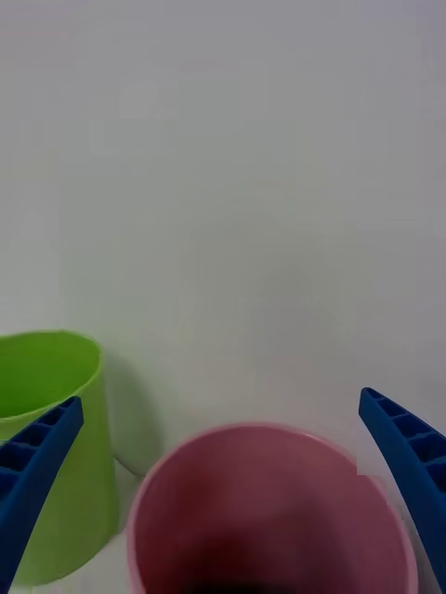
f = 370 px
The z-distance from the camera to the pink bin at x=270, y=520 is 31.0cm.
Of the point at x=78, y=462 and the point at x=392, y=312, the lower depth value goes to the point at x=392, y=312.
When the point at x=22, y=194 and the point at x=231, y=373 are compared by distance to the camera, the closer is the point at x=231, y=373.
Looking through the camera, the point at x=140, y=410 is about 46.3cm away.
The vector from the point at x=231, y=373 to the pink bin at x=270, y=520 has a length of 12.9cm.
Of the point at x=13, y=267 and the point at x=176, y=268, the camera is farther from the point at x=13, y=267.
